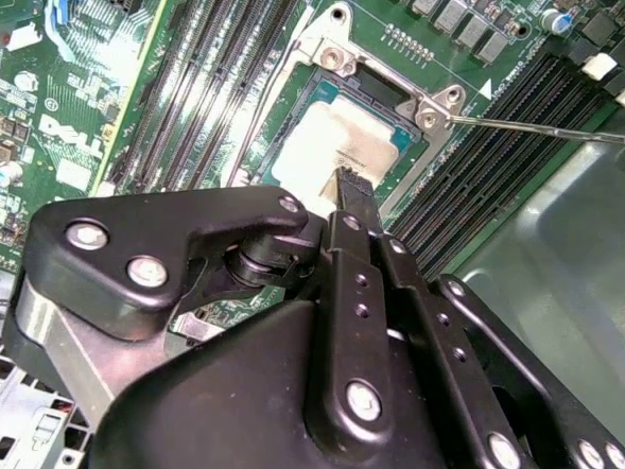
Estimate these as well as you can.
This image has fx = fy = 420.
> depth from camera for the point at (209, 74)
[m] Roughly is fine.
0.16 meters.
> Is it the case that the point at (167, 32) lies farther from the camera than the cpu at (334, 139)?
No.
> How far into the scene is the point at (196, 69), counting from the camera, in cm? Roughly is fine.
16 centimeters.
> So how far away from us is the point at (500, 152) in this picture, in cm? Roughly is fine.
18 centimeters.
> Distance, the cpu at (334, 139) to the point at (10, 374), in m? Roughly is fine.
0.23 meters.
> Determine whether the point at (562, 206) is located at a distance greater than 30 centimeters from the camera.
No.
